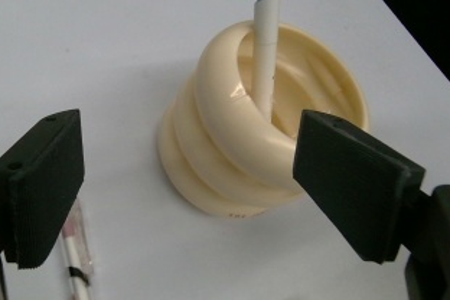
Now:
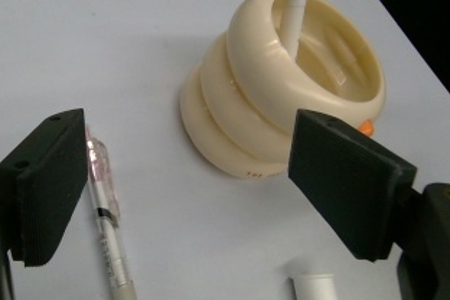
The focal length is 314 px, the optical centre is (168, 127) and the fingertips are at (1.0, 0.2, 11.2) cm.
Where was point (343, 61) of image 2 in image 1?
[328, 90]
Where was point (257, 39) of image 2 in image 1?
[223, 86]
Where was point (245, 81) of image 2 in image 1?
[214, 131]
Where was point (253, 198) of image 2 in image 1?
[239, 239]
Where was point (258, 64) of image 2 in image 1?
[225, 113]
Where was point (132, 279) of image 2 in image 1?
out of view
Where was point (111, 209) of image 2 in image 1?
[83, 267]
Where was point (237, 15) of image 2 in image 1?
[204, 56]
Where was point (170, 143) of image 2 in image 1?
[148, 183]
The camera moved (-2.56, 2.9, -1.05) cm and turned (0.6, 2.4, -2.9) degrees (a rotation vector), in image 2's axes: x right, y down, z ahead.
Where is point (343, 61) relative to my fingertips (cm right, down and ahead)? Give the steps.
Same point in image 1: (328, 90)
Lens distortion: small
With the camera's turn undone = (328, 90) rotated by (-0.6, -2.4, 2.9) degrees = (313, 102)
Shift in y = 102 - 61 = 41 px
Pixels from centre = 102 - 127 = -25 px
Depth = (focal length * move down - pixels from centre * move ahead) / shift = (314 * 2.9 - (-25) * (-1.05)) / 41 = (910.6 - 26.25) / 41 = 884.35 / 41 = 21.6 cm
Right of the camera: about 12.2 cm
Down from the camera: about -4.6 cm
Offset = (right, down, depth) - fingertips = (12.2, -4.6, 21.6) - (1.0, 0.2, 11.2) = (11.2, -4.8, 10.4) cm
Between the fingers? no
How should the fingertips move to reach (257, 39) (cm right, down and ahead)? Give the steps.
Same point in image 1: (223, 86)
Lens distortion: small
With the camera's turn undone = (223, 86) rotated by (-0.6, -2.4, 2.9) degrees = (211, 92)
Shift in y = 92 - 39 = 53 px
Pixels from centre = 92 - 127 = -35 px
Depth = (focal length * move down - pixels from centre * move ahead) / shift = (314 * 2.9 - (-35) * (-1.05)) / 53 = (910.6 - 36.75) / 53 = 873.85 / 53 = 16.5 cm
Right of the camera = (x - centre x) * depth / focal length = (257 - 168) * 16.5 / 314 = 4.7 cm
Down from the camera = (y - centre y) * depth / focal length = (39 - 127) * 16.5 / 314 = -4.6 cm
Offset = (right, down, depth) - fingertips = (4.7, -4.6, 16.5) - (1.0, 0.2, 11.2) = (3.7, -4.8, 5.3) cm
Between the fingers? no
